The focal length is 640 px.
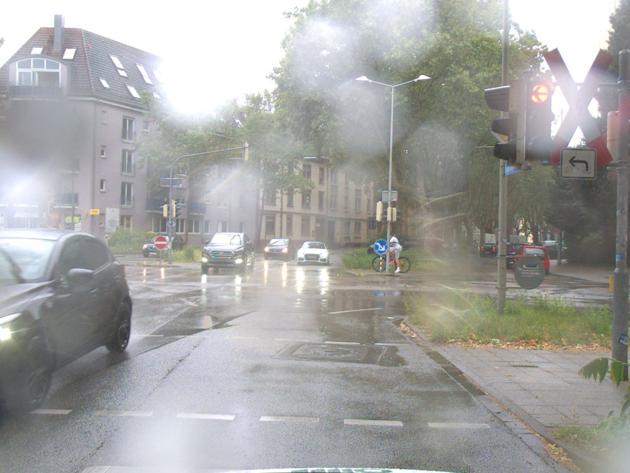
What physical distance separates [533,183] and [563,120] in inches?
28.7

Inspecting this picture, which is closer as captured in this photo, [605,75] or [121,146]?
[605,75]

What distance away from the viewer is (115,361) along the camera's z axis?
732 centimetres

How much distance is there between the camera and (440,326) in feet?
31.2

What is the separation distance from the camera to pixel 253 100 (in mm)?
63347

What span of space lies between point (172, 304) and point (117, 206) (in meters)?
27.8

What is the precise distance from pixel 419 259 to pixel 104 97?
32195mm

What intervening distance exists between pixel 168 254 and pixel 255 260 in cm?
409

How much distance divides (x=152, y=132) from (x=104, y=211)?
8985mm

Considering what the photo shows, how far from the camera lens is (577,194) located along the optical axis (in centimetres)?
4151

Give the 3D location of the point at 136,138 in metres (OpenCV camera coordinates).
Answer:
(-15.96, -8.36, 56.60)

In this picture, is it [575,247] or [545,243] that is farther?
[575,247]

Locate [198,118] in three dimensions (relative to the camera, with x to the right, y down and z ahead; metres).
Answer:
(-10.53, -10.16, 57.07)

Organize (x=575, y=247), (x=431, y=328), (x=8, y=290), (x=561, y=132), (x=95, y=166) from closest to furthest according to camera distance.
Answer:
(x=8, y=290)
(x=561, y=132)
(x=431, y=328)
(x=575, y=247)
(x=95, y=166)

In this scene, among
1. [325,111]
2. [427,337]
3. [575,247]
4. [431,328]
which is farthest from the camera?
[575,247]

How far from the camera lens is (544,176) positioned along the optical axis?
23.6ft

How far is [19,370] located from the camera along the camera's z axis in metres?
5.44

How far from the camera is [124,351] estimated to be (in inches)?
307

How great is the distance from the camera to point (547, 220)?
23.7 feet

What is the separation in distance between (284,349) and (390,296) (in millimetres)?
19677

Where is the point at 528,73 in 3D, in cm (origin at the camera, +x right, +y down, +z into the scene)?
(239, -173, 714)

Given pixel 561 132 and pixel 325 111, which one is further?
pixel 325 111

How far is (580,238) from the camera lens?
4570 cm
